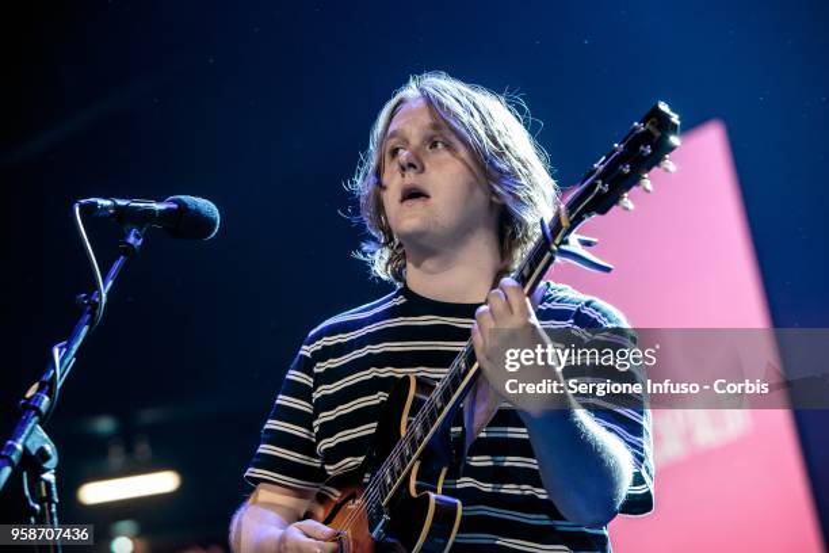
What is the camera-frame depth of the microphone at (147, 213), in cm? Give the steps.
Edge pixels: (77, 207), (221, 218)
Real size across the line of sight: about 16.1 cm
Size in pixels = sqrt((221 - 77)^2 + (218 - 207)^2) = 144 px
Focal length: about 1750 px
Depth = focal length * real size / size in pixels = 1750 * 16.1 / 144 = 195.7 cm
